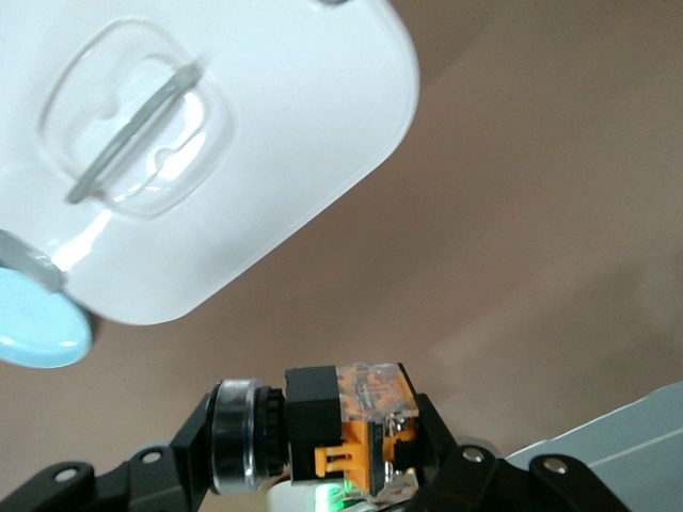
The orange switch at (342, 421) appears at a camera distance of 12.1cm.
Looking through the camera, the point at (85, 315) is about 56.7cm away.
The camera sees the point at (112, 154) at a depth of 27.5cm.
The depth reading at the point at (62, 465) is 10.4cm.
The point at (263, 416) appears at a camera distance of 12.3cm.
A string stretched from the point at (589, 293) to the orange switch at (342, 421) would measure 51.9cm.
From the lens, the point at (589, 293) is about 53.0cm away.
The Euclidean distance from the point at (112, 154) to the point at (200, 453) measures 22.8cm.
